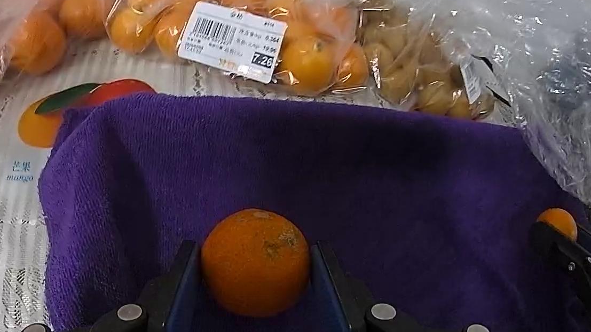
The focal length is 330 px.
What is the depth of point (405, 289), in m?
0.143
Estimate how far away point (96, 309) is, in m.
0.093
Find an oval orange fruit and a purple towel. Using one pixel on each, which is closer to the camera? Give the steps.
Oval orange fruit: pixel (255, 261), depth ≈ 10.5 cm
Purple towel: pixel (425, 206), depth ≈ 16.9 cm
Compare the depths: 10.5 < 16.9
Closer: oval orange fruit
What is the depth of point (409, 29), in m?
0.196
